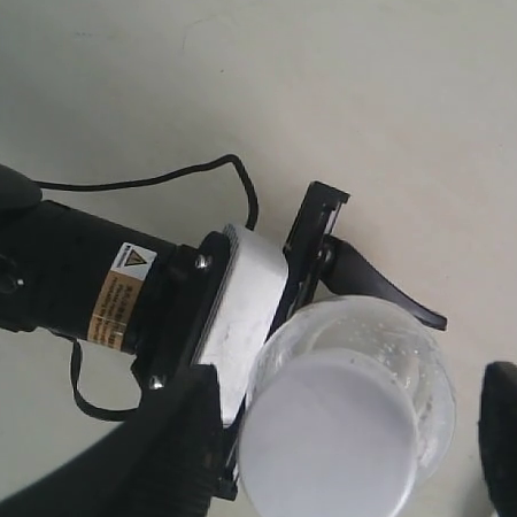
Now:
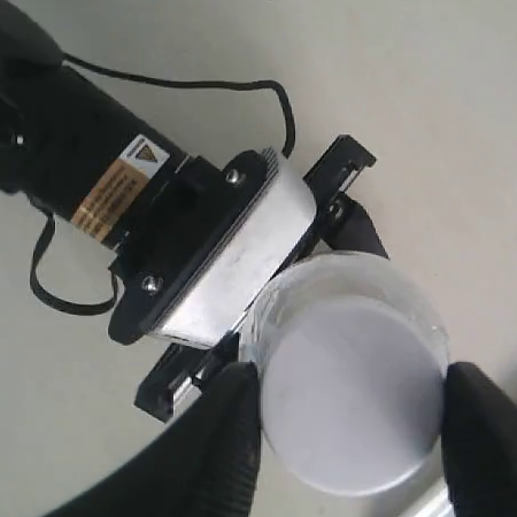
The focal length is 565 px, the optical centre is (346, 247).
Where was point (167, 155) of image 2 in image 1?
[154, 254]
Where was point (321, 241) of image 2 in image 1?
[320, 284]
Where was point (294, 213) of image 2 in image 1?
[266, 277]
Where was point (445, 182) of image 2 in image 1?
[427, 188]
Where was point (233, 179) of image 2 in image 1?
[201, 264]
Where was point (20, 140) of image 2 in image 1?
[20, 283]
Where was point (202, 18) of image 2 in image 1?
[162, 113]
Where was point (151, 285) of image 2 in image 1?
[156, 383]
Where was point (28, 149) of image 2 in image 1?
[28, 288]
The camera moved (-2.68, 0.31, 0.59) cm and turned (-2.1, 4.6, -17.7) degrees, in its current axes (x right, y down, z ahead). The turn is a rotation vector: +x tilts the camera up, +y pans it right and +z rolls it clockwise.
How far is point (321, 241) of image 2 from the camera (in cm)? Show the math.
Match in image 1: (320, 284)
Lens distortion: small
Corrected for the turn = (320, 284) rotated by (2.1, -4.6, 17.7) degrees = (268, 247)
Parallax in x = 268 - 321 = -53 px
Pixels from centre = 268 - 346 = -78 px
Depth = (focal length · move right - pixels from centre · move ahead) / parallax = (565 · (-2.68) - (-78) · 0.59) / (-53) = (-1514.2 - (-46.02)) / (-53) = -1468.18 / (-53) = 27.7 cm
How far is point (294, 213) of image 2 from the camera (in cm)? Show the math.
Match in image 1: (266, 277)
Lens distortion: small
Corrected for the turn = (266, 277) rotated by (2.1, -4.6, 17.7) degrees = (218, 224)
Parallax in x = 218 - 294 = -76 px
Pixels from centre = 218 - 346 = -128 px
Depth = (focal length · move right - pixels from centre · move ahead) / parallax = (565 · (-2.68) - (-128) · 0.59) / (-76) = (-1514.2 - (-75.52)) / (-76) = -1438.68 / (-76) = 18.9 cm
